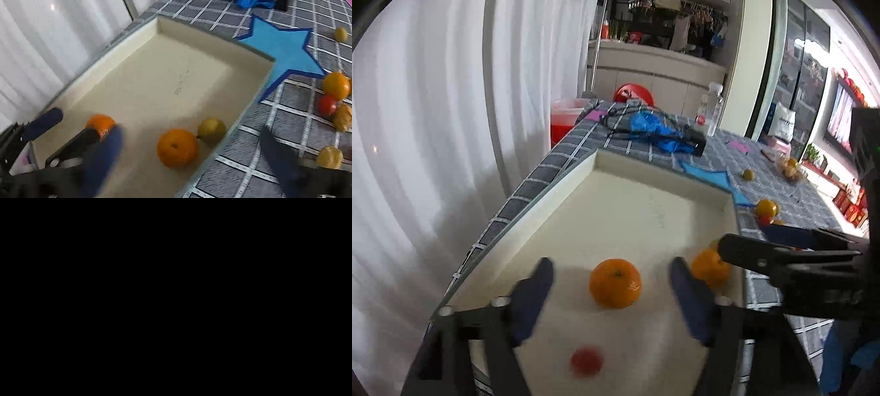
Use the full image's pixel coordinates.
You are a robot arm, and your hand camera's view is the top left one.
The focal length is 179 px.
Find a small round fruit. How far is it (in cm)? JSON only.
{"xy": [211, 129], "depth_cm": 15.2}
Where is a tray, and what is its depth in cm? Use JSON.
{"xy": [118, 55], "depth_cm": 26.5}
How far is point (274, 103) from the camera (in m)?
0.18
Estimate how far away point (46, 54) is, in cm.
45.2
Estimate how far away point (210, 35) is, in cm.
23.3
